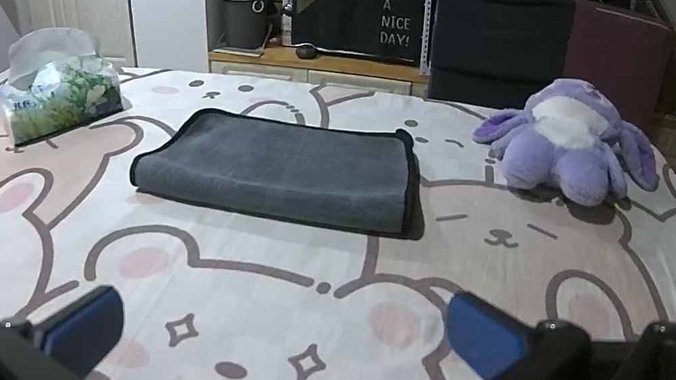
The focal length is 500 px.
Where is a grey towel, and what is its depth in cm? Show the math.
Position in the image: (352, 181)
Endpoints: (147, 153), (418, 185)
Apparent size = sqrt((418 - 147)**2 + (185 - 153)**2) = 273 px
True size ~ 30.0 cm
Depth = focal length * true size / apparent size = 500 * 30.0 / 273 = 54.9 cm
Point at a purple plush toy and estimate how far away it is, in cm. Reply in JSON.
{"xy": [565, 142], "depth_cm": 50.8}
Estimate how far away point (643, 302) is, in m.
0.380
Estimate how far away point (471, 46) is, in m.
1.230
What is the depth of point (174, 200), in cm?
52.3
